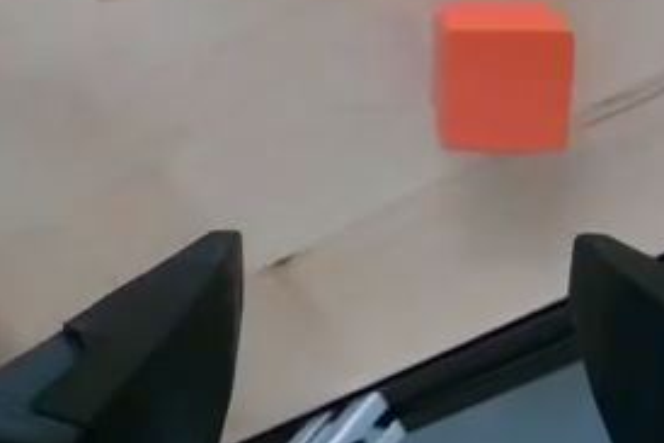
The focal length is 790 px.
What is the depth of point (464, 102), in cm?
18.5
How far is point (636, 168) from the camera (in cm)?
21.8
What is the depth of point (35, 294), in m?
0.248
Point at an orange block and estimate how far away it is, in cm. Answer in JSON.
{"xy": [502, 42], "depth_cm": 17.9}
